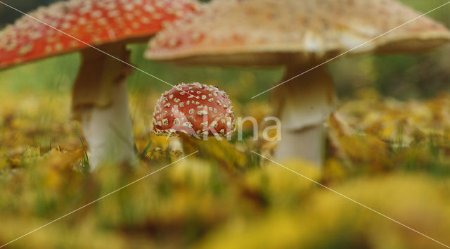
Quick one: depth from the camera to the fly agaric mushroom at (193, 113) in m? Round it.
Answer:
about 0.45 metres
